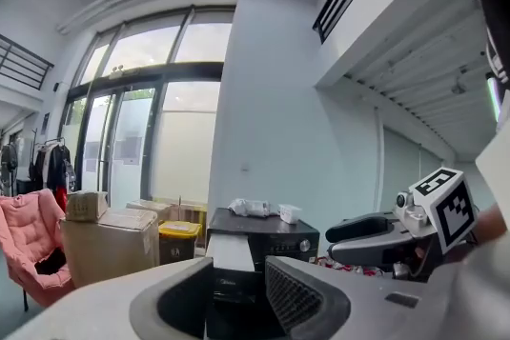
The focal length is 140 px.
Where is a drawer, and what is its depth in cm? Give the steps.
Pixel: (230, 252)
Opposite edges: (207, 251), (251, 254)
Span in pixels = √((251 − 207)² + (254 − 251)²) = 44 px
Real span ≈ 16.9 cm
Distance = focal length × real span ÷ span in pixels = 140 × 16.9 ÷ 44 = 53.8 cm
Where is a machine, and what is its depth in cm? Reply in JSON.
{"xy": [268, 242], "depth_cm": 66.7}
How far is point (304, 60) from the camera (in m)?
1.519
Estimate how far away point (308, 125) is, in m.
1.575
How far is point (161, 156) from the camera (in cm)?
184.9
